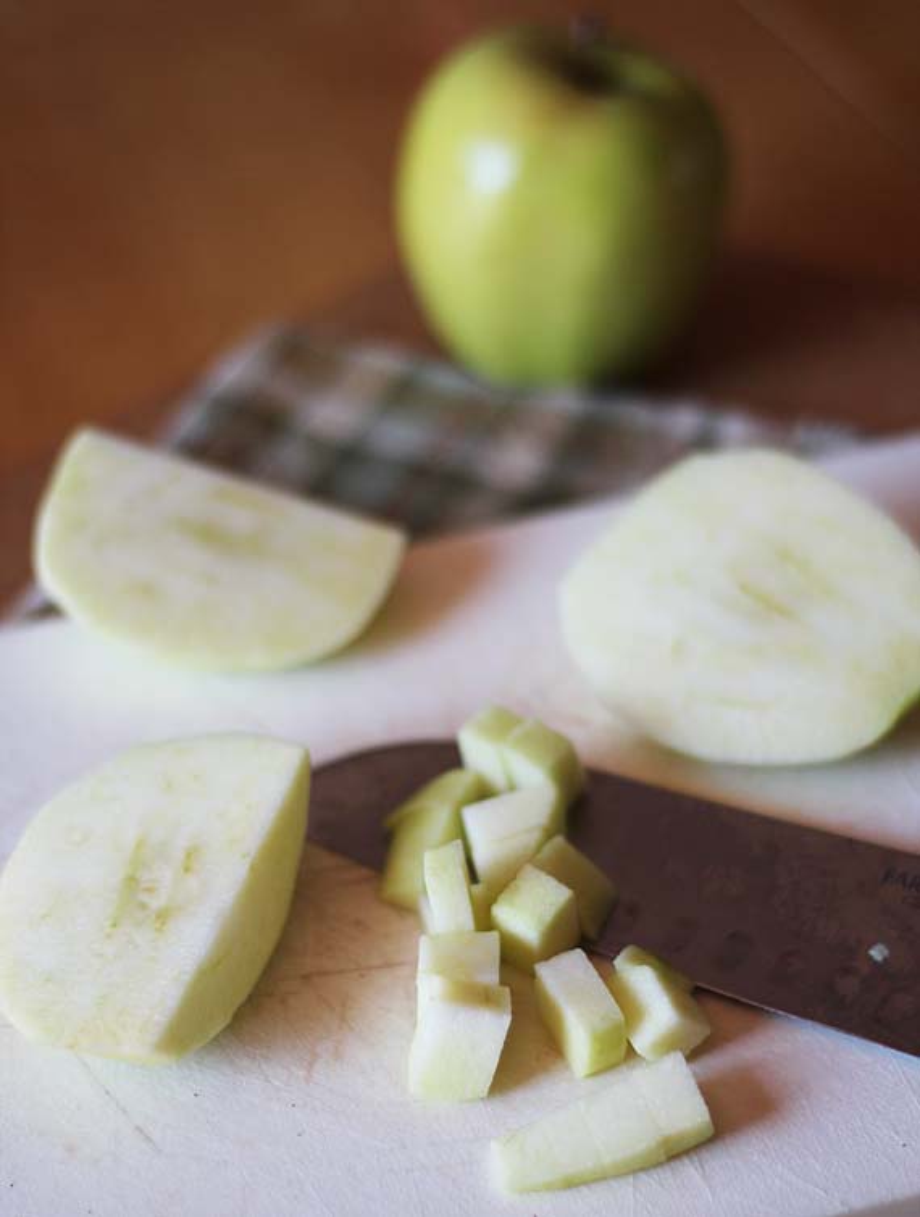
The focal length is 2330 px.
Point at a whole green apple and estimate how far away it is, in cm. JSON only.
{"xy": [559, 205], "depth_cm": 50.8}
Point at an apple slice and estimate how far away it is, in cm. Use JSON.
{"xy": [204, 560], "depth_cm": 42.2}
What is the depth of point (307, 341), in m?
0.55
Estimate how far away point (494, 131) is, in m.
0.51
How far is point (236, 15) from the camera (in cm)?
67.0
